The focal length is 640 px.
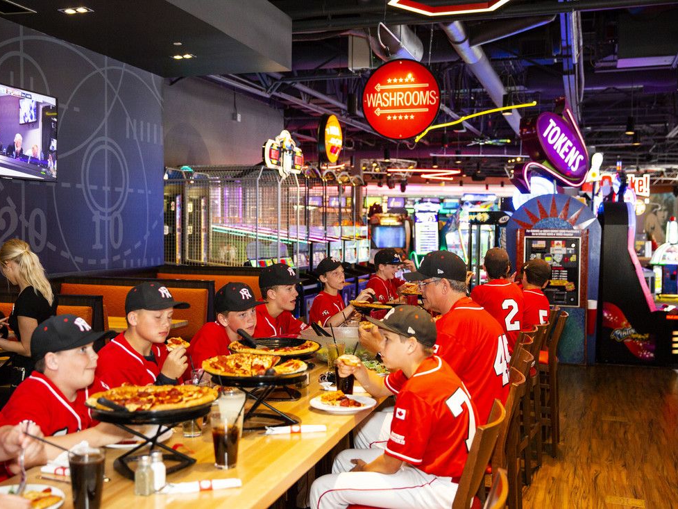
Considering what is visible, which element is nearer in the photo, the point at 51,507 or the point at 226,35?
the point at 51,507

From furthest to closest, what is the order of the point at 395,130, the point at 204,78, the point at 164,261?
the point at 204,78 → the point at 164,261 → the point at 395,130

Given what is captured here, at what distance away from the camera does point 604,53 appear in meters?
12.4

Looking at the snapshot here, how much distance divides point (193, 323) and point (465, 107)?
12108mm

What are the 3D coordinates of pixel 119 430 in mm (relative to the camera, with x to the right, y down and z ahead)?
(-810, 649, 2339)

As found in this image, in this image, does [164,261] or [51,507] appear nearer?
[51,507]

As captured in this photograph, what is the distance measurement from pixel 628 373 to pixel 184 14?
735cm

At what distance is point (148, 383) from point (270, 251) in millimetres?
8098

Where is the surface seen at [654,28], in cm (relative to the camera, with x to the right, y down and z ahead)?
(475, -340, 969)

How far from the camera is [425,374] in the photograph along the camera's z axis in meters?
2.64

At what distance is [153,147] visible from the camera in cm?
954

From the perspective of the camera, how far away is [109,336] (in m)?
2.70

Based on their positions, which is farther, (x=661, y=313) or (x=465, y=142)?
(x=465, y=142)

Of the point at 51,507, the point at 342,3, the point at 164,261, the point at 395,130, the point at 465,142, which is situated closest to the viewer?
the point at 51,507

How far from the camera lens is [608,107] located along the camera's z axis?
17997 millimetres

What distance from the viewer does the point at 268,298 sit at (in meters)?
4.49

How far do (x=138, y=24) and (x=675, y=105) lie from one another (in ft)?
46.4

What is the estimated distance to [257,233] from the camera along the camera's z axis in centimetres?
947

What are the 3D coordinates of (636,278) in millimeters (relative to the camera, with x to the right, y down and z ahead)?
(4337, 354, 9374)

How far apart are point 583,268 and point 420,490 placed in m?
7.50

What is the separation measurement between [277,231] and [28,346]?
539 cm

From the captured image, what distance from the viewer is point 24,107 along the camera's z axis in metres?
6.91

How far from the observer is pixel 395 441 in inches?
101
